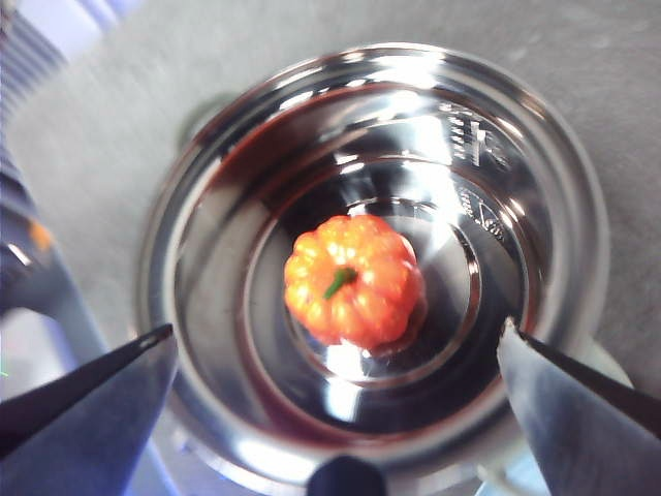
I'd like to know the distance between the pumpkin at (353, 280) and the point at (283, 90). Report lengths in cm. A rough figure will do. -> 13 cm
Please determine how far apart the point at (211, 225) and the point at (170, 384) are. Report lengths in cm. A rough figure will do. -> 21 cm
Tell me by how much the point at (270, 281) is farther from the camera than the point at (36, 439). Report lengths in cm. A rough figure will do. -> 27 cm
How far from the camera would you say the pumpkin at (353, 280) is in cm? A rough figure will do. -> 25 cm
